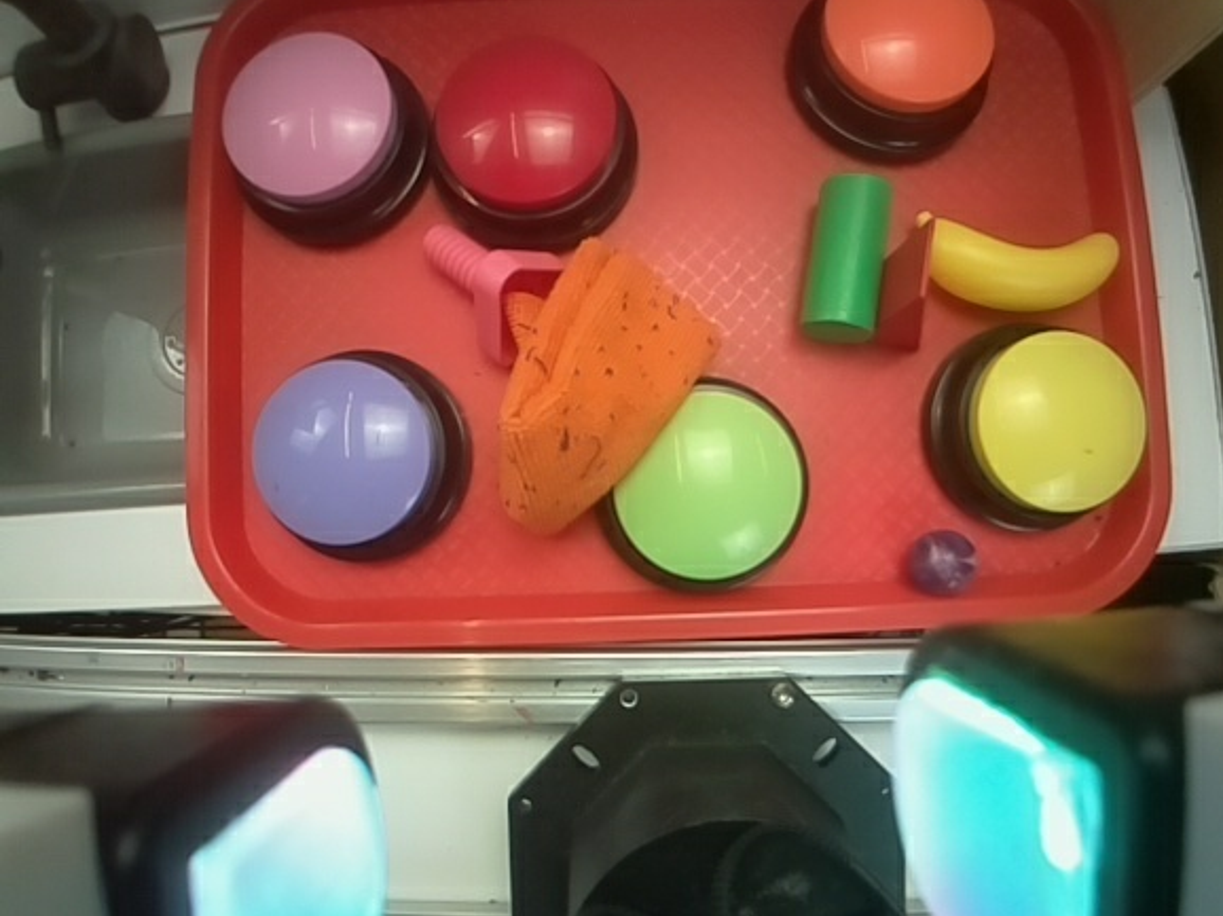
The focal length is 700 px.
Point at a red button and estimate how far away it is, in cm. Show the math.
Position in the image: (532, 127)
Endpoints: (434, 130), (623, 130)
Size in the image = 623 - 434 = 189 px
Physical size ≈ 7.4 cm
Depth = focal length · physical size / size in the image = 700 · 7.4 / 189 = 27.4 cm
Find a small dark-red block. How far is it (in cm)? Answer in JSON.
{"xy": [910, 288], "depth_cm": 25.9}
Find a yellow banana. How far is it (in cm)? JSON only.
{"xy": [1025, 267], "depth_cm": 27.7}
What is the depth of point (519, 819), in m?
0.272
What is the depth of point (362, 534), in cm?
26.7
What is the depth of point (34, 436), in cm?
29.6
